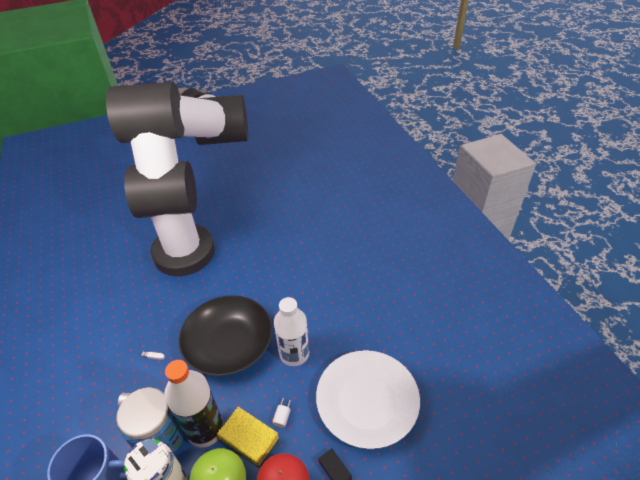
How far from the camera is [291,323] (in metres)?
0.82

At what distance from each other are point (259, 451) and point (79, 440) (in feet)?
0.90

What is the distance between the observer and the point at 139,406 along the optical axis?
747mm

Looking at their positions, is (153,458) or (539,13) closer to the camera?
(153,458)

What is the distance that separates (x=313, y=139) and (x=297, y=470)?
3.087 ft

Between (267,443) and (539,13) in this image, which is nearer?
(267,443)

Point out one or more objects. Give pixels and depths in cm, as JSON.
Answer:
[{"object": "jar", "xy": [148, 419], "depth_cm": 73.2}, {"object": "charger", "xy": [281, 415], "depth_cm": 81.8}]

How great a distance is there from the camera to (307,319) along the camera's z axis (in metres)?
0.97

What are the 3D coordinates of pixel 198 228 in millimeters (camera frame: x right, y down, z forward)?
(-280, -26, 1114)

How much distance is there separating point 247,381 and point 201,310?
0.18 m

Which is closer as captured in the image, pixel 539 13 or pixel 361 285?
pixel 361 285

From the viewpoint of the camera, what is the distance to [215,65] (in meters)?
3.35

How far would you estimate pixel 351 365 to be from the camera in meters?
0.88

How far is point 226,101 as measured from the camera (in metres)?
1.07

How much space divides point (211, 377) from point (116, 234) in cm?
47.5

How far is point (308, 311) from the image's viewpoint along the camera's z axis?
0.98 metres

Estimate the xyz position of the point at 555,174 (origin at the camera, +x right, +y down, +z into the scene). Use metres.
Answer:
(1.179, -0.328, 2.419)

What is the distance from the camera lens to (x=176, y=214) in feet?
3.19
